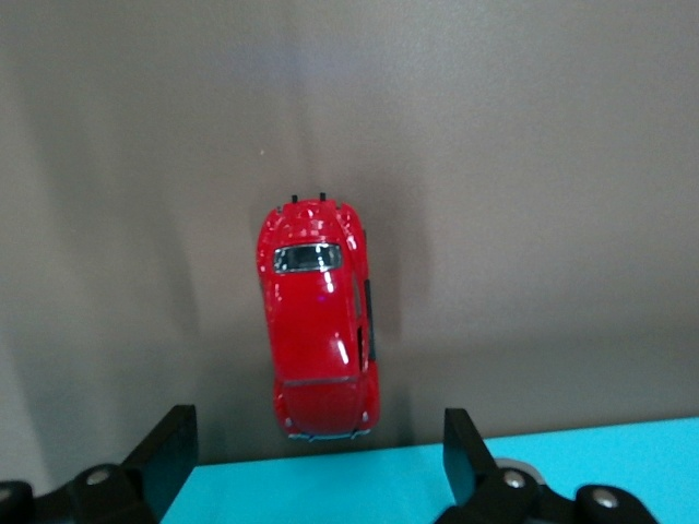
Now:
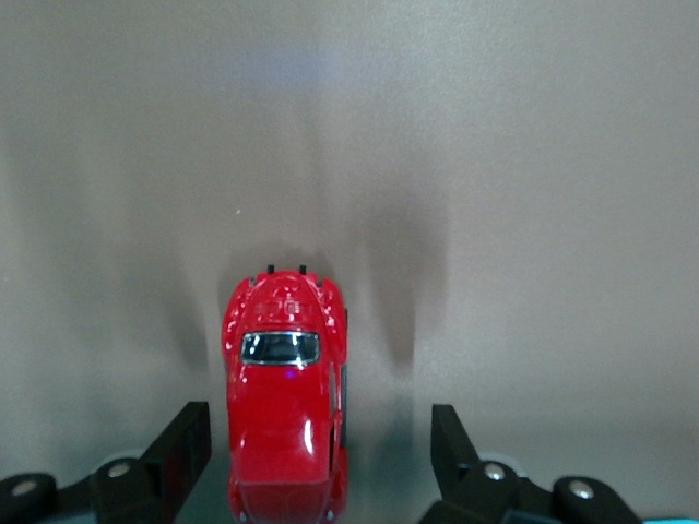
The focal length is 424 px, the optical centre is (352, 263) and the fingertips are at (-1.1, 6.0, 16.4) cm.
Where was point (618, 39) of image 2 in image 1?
out of view
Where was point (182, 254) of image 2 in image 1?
[216, 193]
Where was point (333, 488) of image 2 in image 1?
[366, 394]
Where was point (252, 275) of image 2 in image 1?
[279, 205]
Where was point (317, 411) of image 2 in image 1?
[344, 310]
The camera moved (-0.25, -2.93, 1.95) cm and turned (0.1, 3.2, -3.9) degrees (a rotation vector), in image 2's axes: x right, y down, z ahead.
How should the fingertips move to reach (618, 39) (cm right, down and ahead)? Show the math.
Same point in image 1: out of view, so can't triangulate
Depth ≈ 14.7 cm
Right of the camera ≈ 9.4 cm
Down from the camera ≈ -7.9 cm
From the fingertips = (right, down, depth) - fingertips = (9.4, -7.9, 14.7) - (-1.1, 6.0, 16.4) = (10.5, -13.9, -1.7) cm
If I closed now, would that point be between the fingertips? no
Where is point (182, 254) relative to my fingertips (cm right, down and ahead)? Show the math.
Same point in image 1: (216, 193)
Lens distortion: small
Without the rotation = (216, 193) rotated by (-0.1, -3.2, 3.9) degrees = (195, 182)
Disparity in y = 182 - 254 = -72 px
Pixels from centre = 182 - 263 = -81 px
Depth = (focal length * move down - pixels from centre * move ahead) / disparity = (424 * (-2.93) - (-81) * 1.95) / (-72) = (-1242.32 - (-157.95)) / (-72) = -1084.37 / (-72) = 15.1 cm
Right of the camera = (x - centre x) * depth / focal length = (182 - 352) * 15.1 / 424 = -6.1 cm
Down from the camera = (y - centre y) * depth / focal length = (254 - 263) * 15.1 / 424 = -0.3 cm
From the fingertips = (right, down, depth) - fingertips = (-6.1, -0.3, 15.1) - (-1.1, 6.0, 16.4) = (-5.0, -6.3, -1.3) cm
If I closed now, would that point be between the fingertips? no
